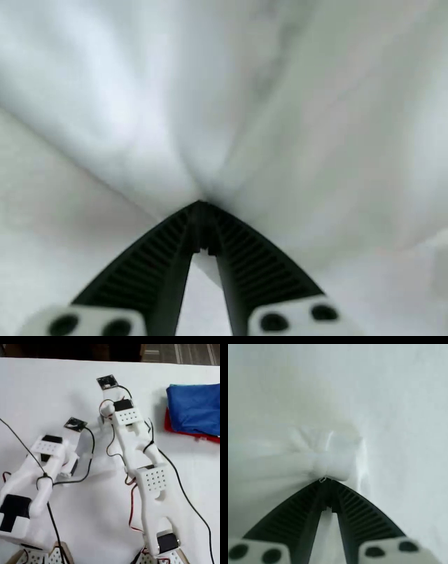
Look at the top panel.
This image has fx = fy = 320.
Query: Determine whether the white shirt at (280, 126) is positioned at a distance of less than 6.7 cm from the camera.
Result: no
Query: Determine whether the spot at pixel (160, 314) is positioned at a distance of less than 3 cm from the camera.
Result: no
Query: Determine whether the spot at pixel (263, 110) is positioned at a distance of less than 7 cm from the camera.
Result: no
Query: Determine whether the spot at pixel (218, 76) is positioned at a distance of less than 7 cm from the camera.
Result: no
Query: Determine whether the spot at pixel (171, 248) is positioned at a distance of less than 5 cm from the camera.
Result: no
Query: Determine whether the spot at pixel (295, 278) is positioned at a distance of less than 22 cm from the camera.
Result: yes
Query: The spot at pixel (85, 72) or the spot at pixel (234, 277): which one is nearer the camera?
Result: spot at pixel (234, 277)
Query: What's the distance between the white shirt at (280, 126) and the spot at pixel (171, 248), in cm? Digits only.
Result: 6
